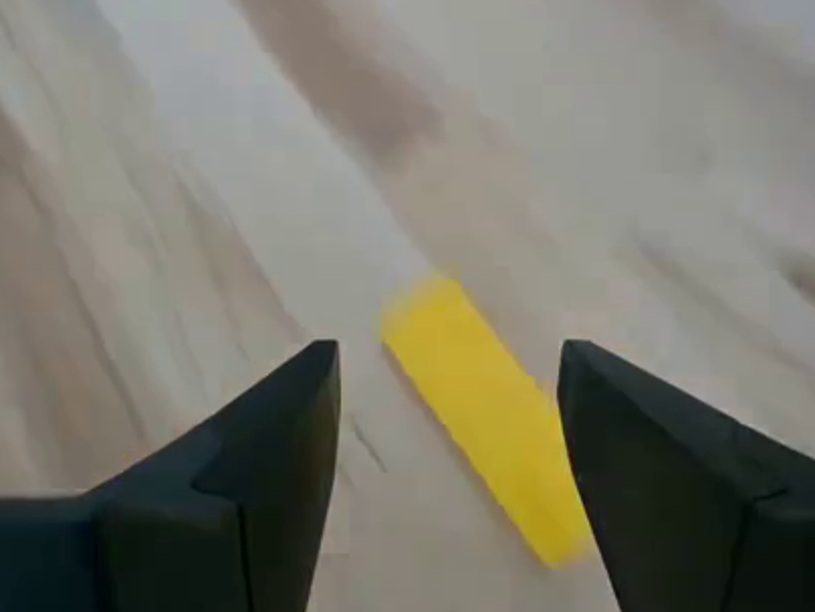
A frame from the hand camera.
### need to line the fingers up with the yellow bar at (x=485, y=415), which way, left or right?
right

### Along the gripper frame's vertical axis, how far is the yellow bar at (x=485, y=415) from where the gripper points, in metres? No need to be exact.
down by 0.06

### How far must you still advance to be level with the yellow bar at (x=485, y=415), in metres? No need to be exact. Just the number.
0.07

